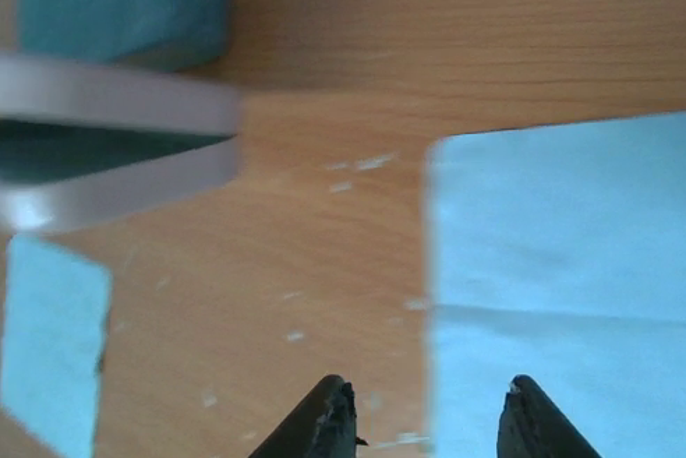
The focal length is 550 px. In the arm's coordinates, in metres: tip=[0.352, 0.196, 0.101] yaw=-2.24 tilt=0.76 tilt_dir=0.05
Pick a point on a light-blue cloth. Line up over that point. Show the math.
Light-blue cloth: at (57, 289)
Going straight down, the gripper lands at: (585, 325)
Offset right in the picture ≈ -0.355 m
Offset up in the picture ≈ -0.001 m
Picture right, in the arm's axes = (cos(yaw), sin(yaw)) = (cos(-2.24), sin(-2.24)) = (-0.620, -0.784)
Picture up, in the arm's axes = (-sin(yaw), cos(yaw)) = (0.784, -0.620)
Move = offset right × picture right + offset up × picture up = -0.355 × (-0.620, -0.784) + (-0.001) × (0.784, -0.620) = (0.219, 0.279) m
Goal = tip + move = (0.352, 0.196) + (0.219, 0.279) = (0.571, 0.475) m
Distance to move = √(0.219² + 0.279²) = 0.355 m
Already lined up (within 0.02 m)? 0.355 ≥ 0.02, so no
